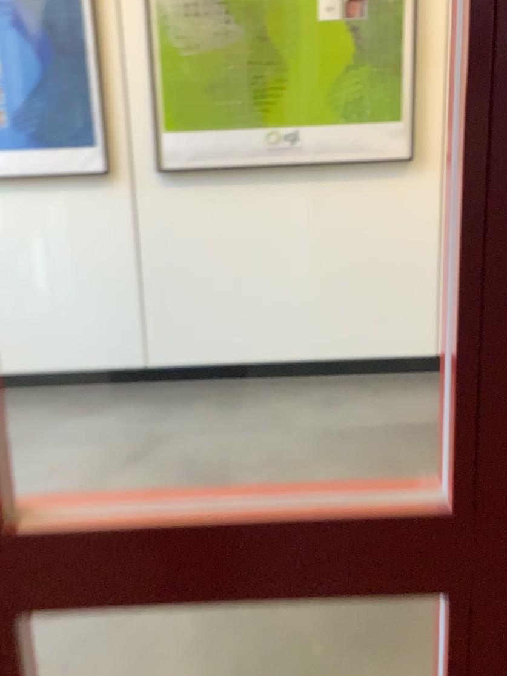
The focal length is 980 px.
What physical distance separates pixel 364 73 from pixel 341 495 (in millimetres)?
2626

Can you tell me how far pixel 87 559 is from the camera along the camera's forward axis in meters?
0.89

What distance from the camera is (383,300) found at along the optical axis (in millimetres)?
3702

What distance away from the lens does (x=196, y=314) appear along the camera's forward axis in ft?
12.1

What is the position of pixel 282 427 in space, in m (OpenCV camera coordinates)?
(0.10, 0.31, 3.46)

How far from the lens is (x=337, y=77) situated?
3.32 m

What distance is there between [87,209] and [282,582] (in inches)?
109

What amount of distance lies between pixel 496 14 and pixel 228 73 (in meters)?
2.68

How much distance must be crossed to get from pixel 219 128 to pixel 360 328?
0.95m

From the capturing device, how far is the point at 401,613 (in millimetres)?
2525

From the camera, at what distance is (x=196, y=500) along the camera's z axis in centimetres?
92

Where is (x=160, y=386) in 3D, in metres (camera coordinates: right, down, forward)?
(-0.36, 0.18, 3.74)

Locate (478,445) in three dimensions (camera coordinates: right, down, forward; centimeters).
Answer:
(19, 9, 86)

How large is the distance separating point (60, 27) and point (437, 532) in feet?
9.23

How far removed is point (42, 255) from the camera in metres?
3.58

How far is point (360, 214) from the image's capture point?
3543mm

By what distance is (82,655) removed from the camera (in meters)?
2.38
